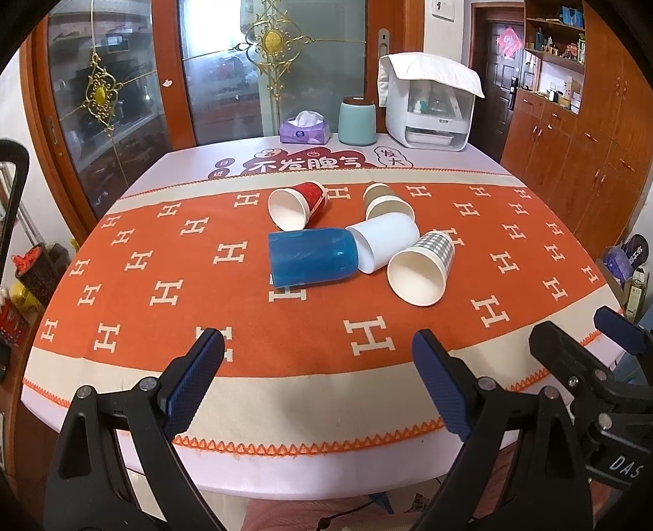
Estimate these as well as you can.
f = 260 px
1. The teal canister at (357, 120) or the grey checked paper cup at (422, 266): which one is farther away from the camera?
the teal canister
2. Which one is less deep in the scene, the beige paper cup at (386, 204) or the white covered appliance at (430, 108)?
the beige paper cup
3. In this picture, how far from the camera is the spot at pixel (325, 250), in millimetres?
296 mm
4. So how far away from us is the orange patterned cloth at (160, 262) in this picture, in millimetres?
347 mm
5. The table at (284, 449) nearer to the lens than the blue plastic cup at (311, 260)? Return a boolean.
true
